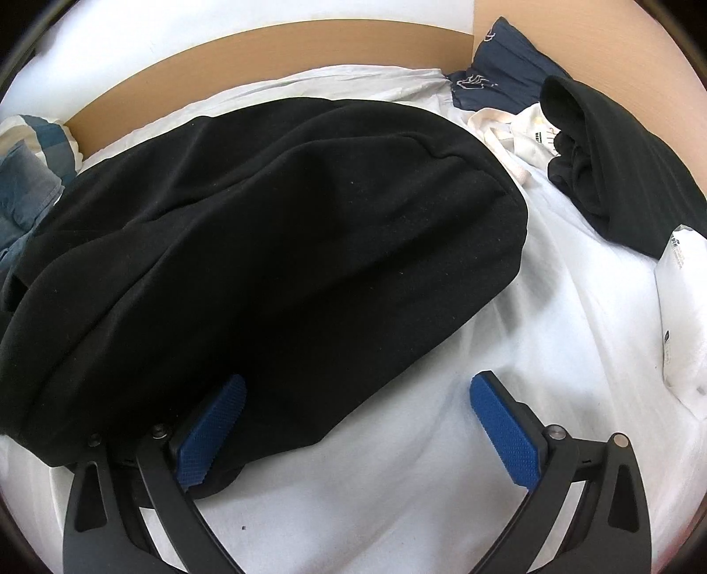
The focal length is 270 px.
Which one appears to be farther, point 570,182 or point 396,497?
point 570,182

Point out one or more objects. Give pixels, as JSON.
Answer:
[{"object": "white packet", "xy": [681, 318]}]

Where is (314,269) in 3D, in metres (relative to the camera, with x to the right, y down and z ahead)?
(-0.014, -0.008, 0.094)

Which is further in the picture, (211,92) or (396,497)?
(211,92)

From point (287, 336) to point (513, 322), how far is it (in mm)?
116

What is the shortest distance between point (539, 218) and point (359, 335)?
0.17m

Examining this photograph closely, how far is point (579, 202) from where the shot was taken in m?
0.20

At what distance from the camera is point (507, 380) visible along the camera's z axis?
11.0 centimetres

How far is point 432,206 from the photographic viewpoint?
98 millimetres

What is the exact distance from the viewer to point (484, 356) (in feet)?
0.39

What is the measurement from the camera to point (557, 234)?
0.582 ft

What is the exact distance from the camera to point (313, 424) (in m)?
0.10

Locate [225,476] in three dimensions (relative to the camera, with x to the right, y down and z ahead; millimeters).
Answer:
(-52, 73, 80)

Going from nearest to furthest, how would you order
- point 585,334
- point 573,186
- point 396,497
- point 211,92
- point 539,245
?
point 396,497, point 585,334, point 539,245, point 573,186, point 211,92

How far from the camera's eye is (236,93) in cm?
55.1

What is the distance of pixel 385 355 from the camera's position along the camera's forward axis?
0.334ft

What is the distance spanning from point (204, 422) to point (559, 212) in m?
0.30

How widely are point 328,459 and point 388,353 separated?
0.164ft
